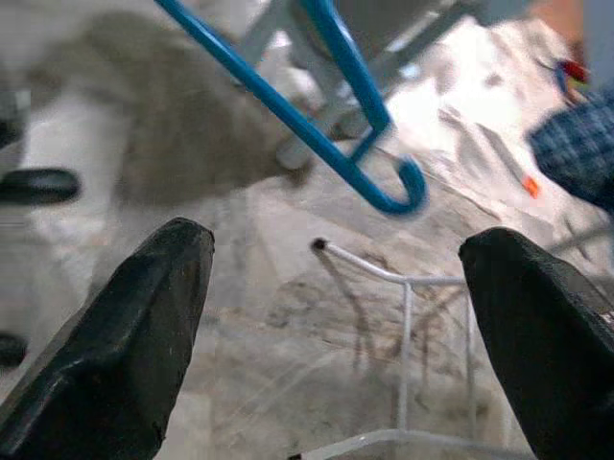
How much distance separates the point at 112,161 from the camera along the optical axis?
840mm

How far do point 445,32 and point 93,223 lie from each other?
82.4 cm

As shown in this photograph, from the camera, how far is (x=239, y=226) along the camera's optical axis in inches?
35.86

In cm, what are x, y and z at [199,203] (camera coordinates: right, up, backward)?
(-24.0, 4.9, -88.6)

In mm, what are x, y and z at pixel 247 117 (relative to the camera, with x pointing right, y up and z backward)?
(-146, 275, -1000)

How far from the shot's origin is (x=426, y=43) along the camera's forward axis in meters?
0.858

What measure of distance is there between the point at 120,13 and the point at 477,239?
1.090m

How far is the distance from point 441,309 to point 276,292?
52.4 centimetres

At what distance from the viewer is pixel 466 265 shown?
0.102m

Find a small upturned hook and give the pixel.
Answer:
(413,184)

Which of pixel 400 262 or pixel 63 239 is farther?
pixel 400 262

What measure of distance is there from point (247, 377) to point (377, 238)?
506 millimetres

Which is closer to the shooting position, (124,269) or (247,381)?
(124,269)

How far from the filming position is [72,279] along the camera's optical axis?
0.726 meters

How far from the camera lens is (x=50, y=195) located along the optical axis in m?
0.740

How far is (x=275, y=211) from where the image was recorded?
3.161 feet

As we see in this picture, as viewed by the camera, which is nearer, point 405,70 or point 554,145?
point 554,145

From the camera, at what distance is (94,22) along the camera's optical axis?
90.5 centimetres
